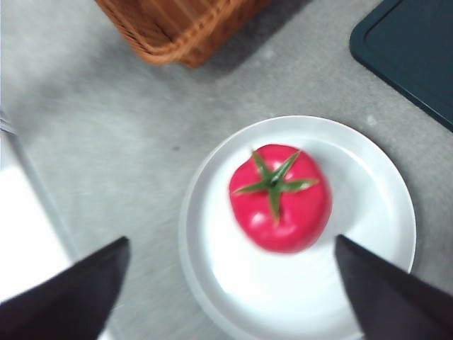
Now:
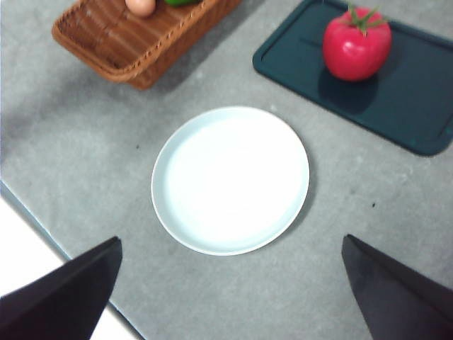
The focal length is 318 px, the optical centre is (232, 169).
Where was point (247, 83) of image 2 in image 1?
[336, 74]
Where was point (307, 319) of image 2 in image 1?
out of view
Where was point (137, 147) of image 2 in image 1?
[176, 149]
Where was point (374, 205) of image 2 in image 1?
out of view
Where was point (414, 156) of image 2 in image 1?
out of view
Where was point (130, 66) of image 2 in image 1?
[173, 45]
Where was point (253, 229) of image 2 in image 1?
[312, 308]
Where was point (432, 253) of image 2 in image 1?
out of view
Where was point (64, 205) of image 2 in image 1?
[88, 210]
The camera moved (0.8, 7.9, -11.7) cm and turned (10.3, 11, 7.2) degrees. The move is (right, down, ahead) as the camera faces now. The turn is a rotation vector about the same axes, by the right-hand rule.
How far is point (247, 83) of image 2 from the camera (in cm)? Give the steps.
In image 1: (336, 74)
Lens distortion: small
Corrected for the turn = (336, 74) rotated by (-10.3, -11, -7.2) degrees = (261, 129)
Parallax in y = 129 - 83 = 46 px
Pixels from centre = 129 - 169 = -40 px
Depth = (focal length * move down - pixels from centre * move ahead) / parallax = (318 * 7.9 - (-40) * (-11.7)) / 46 = (2512.2 - 468) / 46 = 2044.2 / 46 = 44.4 cm
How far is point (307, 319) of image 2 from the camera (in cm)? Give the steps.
In image 1: out of view, so can't triangulate
Estimated depth ~ 31.1 cm
